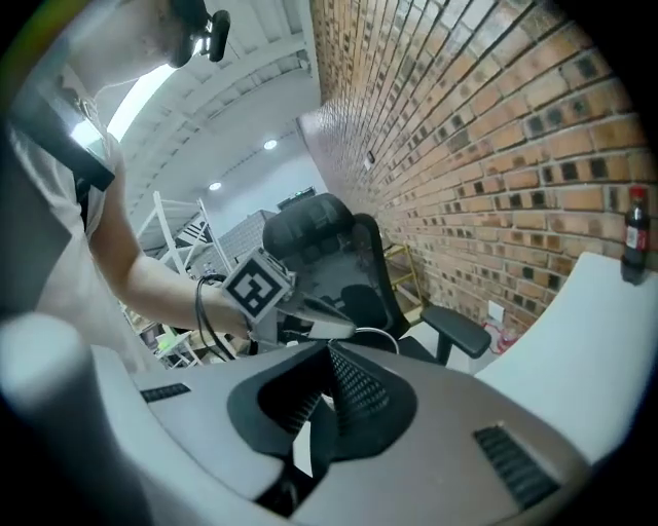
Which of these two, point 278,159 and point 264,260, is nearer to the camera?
point 264,260

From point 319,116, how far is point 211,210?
4.206m

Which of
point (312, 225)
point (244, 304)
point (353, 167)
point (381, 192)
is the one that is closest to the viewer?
point (244, 304)

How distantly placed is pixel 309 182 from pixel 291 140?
1387 millimetres

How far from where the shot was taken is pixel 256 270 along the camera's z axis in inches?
6.63

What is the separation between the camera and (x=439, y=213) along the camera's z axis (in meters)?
0.669

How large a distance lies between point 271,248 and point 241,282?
40.2 centimetres

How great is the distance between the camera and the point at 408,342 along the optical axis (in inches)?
21.78

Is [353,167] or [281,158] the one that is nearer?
[353,167]

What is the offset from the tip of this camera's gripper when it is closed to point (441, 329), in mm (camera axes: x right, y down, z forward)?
(320, 135, 238)

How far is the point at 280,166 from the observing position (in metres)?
4.006

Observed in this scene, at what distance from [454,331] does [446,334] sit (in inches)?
0.90

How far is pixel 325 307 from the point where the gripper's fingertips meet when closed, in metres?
0.125

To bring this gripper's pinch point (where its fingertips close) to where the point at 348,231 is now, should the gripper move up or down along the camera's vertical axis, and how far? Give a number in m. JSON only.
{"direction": "up", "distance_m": 0.161}

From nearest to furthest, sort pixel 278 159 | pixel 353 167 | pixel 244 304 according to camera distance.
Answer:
1. pixel 244 304
2. pixel 353 167
3. pixel 278 159

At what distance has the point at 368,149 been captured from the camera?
3.478ft

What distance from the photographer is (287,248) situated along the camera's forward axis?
0.564 meters

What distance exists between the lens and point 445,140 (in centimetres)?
40.9

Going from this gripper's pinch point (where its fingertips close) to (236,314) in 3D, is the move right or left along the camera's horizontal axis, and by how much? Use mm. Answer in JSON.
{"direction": "left", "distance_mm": 118}

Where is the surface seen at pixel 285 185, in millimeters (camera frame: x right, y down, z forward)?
(-1201, -2178, 4158)

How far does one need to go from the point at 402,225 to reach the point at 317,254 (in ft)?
2.999

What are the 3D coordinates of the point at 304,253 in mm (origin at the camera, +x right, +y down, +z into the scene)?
(-84, -27, 588)

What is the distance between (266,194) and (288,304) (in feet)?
15.611

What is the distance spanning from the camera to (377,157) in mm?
1002

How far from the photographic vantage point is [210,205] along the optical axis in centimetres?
398.9

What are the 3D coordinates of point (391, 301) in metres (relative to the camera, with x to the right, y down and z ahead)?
(0.250, 0.160, 0.565)
